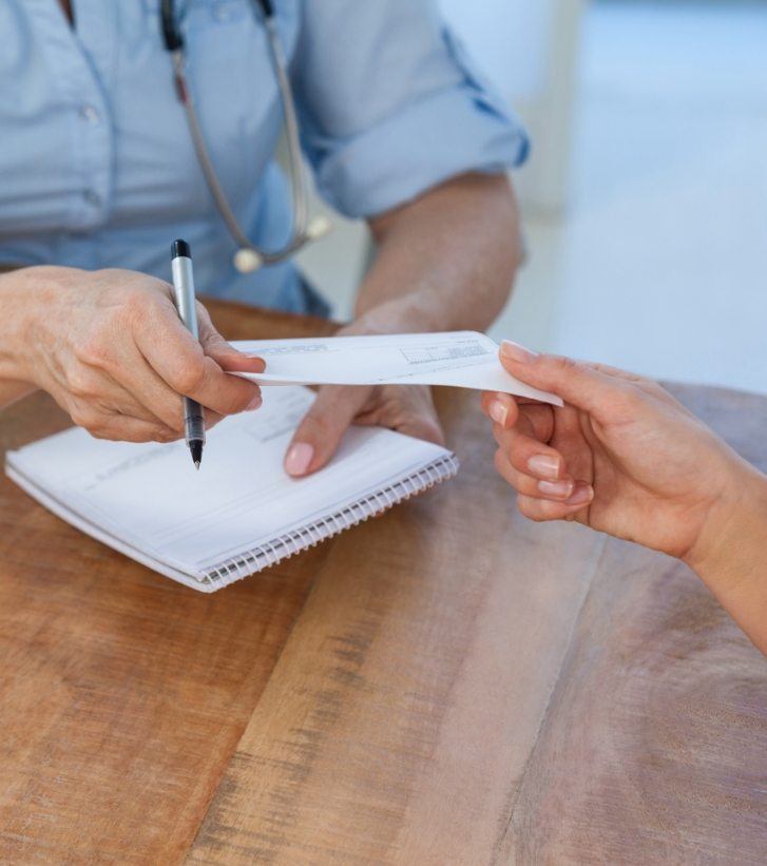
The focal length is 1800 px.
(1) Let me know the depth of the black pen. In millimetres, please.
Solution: 956 millimeters.
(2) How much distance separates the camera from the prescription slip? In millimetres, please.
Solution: 963 millimeters.
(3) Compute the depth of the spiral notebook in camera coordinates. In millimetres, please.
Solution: 1036 millimeters.
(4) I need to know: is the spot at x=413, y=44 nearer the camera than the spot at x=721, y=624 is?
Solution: No.
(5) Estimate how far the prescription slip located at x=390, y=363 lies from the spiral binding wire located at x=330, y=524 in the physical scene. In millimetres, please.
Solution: 100 millimeters.
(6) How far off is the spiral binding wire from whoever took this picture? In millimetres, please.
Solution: 996 millimeters.
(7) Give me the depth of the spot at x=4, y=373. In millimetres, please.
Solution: 1057 millimeters.
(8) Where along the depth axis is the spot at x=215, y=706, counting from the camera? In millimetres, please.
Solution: 923 millimeters.
